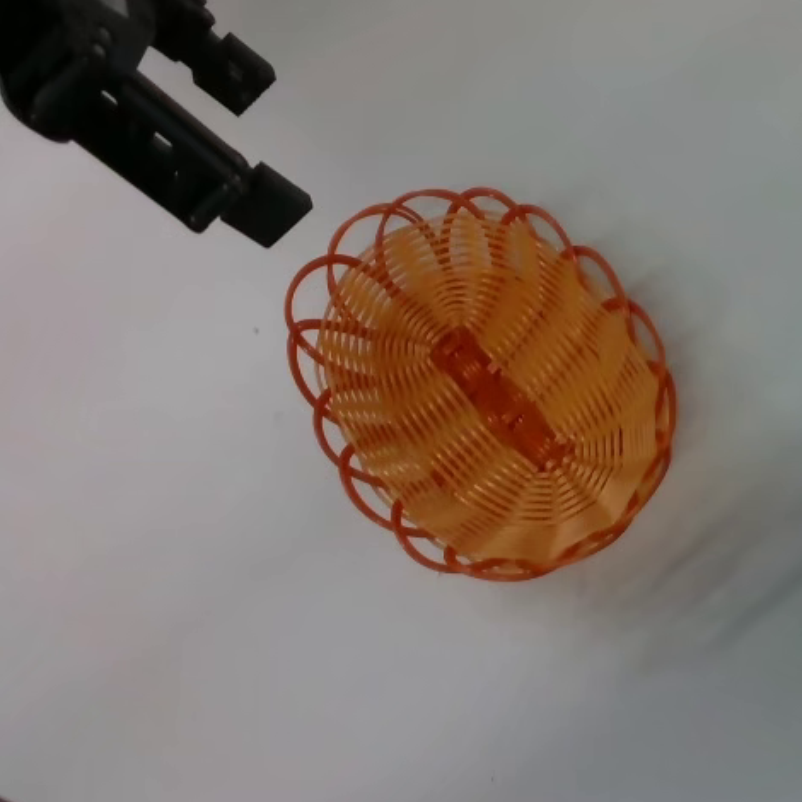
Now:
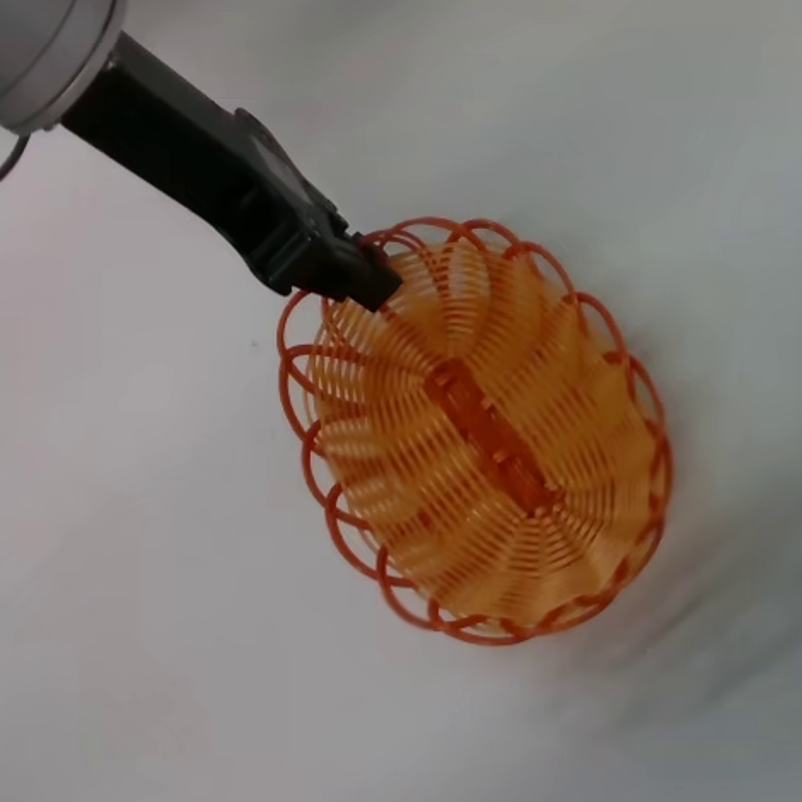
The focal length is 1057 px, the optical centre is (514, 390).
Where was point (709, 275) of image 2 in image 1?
[707, 223]
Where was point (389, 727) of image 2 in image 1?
[408, 675]
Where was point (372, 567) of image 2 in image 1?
[387, 519]
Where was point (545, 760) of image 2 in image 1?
[560, 700]
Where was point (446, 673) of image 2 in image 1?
[461, 620]
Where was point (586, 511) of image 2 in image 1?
[595, 458]
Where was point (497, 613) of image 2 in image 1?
[513, 555]
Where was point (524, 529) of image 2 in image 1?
[536, 483]
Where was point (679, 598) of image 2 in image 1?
[687, 540]
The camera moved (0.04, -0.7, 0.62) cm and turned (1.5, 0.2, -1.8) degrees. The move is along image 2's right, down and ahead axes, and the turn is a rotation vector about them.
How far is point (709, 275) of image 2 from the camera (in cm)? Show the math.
Match in image 1: (707, 223)
Lens distortion: small
Corrected for the turn = (707, 223) rotated by (-1.5, -0.2, 1.8) degrees = (707, 257)
Shift in y = 257 − 275 = -18 px
Pixels from centre = 257 − 390 = -133 px
Depth = (focal length × move down − pixels from centre × move ahead) / shift = (1057 × (-0.7) − (-133) × 0.62) / (-18) = (-739.9 − (-82.46)) / (-18) = -657.44 / (-18) = 36.5 cm
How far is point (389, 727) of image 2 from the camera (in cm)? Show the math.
Match in image 1: (408, 675)
Lens distortion: small
Corrected for the turn = (408, 675) rotated by (-1.5, -0.2, 1.8) degrees = (394, 701)
Shift in y = 701 − 727 = -26 px
Pixels from centre = 701 − 390 = 311 px
Depth = (focal length × move down − pixels from centre × move ahead) / shift = (1057 × (-0.7) − 311 × 0.62) / (-26) = (-739.9 − 192.82) / (-26) = -932.72 / (-26) = 35.9 cm
